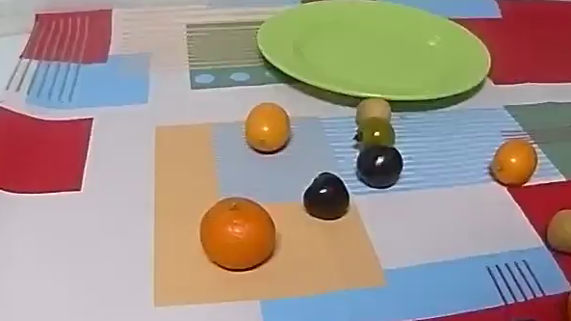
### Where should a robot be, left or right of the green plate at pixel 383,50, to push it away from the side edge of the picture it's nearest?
right

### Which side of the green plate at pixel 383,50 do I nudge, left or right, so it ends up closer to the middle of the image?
right

